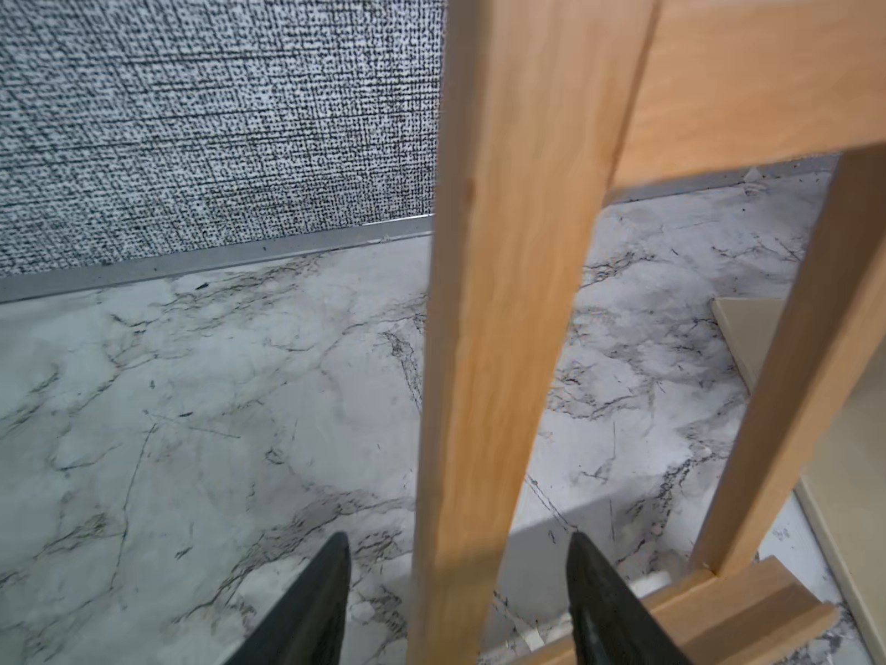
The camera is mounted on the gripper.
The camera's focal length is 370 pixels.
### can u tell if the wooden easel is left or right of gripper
right

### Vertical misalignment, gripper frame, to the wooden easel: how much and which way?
9.3 cm up

